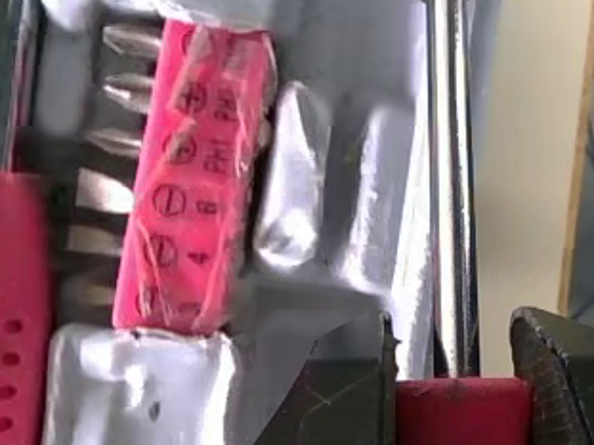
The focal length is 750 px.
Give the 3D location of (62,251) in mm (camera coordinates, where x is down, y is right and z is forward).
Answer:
(4, -36, 120)

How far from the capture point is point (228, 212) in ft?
0.385

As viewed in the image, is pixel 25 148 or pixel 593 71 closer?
pixel 25 148

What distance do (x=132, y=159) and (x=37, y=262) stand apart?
0.82 inches

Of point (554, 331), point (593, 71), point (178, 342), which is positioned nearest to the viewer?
point (554, 331)

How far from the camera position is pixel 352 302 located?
127 millimetres

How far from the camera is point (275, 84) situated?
12.2 cm

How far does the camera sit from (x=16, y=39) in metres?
0.117

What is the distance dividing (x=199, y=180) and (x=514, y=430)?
0.201 feet

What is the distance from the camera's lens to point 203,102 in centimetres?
11.7

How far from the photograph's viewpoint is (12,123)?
0.117 metres

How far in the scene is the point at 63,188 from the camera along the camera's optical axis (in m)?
0.121

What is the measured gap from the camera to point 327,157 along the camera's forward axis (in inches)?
4.90

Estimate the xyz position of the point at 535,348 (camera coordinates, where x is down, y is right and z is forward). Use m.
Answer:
(0.015, 0.028, 0.085)

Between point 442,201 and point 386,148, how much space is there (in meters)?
0.023

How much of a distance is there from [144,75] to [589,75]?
88 millimetres

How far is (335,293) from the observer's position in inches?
4.95

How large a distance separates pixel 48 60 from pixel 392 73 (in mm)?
54

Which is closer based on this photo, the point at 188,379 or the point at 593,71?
the point at 188,379

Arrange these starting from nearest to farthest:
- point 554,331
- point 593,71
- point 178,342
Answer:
point 554,331 < point 178,342 < point 593,71

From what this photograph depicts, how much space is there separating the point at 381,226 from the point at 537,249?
40 mm

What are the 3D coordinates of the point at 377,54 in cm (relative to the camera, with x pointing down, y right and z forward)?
(-2.8, 1.4, 12.8)

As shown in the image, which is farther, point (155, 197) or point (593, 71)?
point (593, 71)
